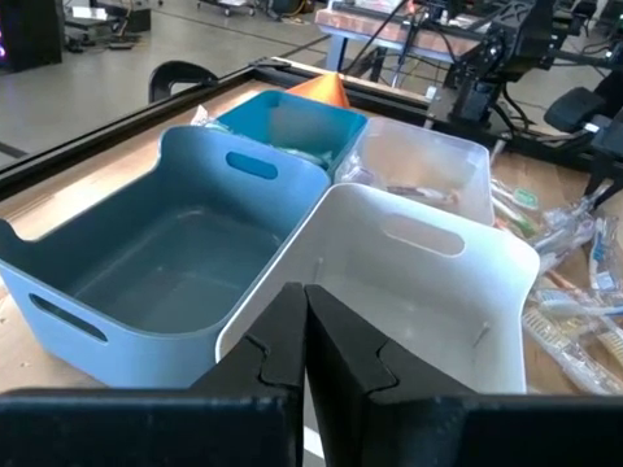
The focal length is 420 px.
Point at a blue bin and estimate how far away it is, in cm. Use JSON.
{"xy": [129, 283], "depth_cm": 30.2}
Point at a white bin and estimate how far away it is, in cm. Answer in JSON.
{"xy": [404, 155], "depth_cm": 48.6}
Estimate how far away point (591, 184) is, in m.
0.494
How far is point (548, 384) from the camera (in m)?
0.270
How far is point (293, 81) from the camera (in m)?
0.725
